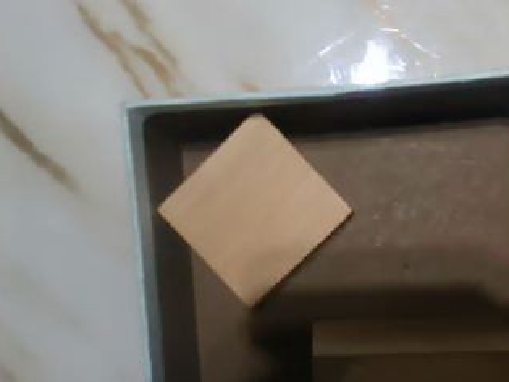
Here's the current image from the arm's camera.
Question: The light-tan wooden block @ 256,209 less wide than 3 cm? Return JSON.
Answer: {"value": false}

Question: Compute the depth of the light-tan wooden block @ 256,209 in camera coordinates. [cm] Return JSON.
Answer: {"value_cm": 25.2}

